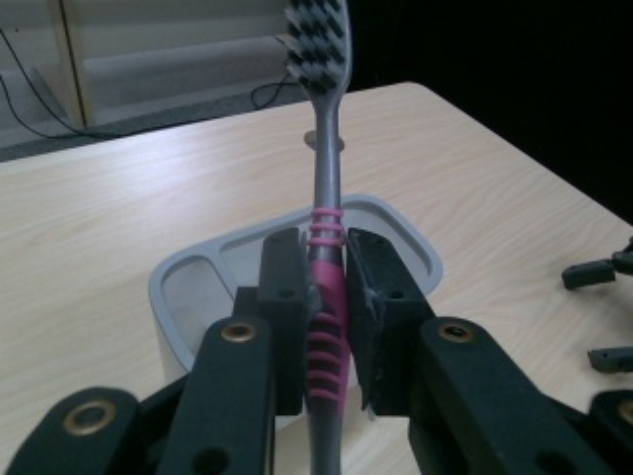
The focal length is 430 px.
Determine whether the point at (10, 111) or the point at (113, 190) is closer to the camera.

point at (113, 190)

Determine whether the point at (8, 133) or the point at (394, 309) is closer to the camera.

point at (394, 309)

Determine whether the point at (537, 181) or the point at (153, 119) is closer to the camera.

point at (537, 181)

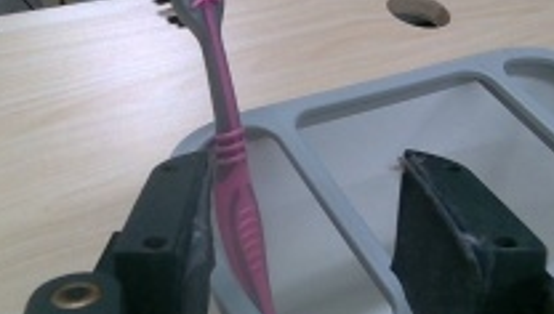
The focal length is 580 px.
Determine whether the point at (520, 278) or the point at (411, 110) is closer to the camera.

point at (520, 278)

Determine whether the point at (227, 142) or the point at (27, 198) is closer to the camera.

point at (227, 142)

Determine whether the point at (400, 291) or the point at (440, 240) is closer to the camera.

point at (440, 240)

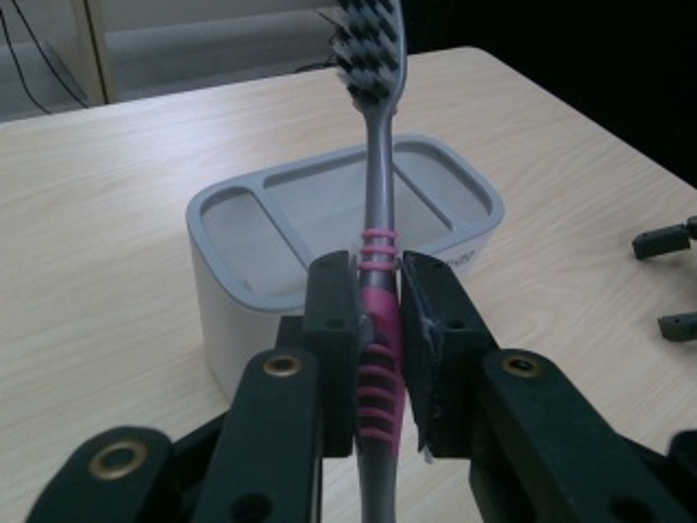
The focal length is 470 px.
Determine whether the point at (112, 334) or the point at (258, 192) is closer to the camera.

point at (258, 192)

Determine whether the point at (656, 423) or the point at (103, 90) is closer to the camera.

point at (656, 423)

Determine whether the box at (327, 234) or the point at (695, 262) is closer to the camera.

box at (327, 234)

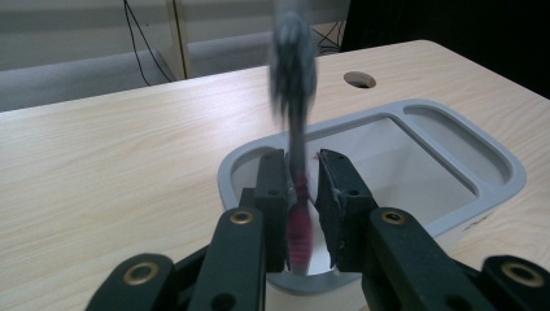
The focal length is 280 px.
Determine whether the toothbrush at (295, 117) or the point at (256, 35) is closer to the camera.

toothbrush at (295, 117)

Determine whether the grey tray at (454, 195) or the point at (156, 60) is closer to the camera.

grey tray at (454, 195)

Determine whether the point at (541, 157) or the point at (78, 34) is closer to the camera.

point at (541, 157)

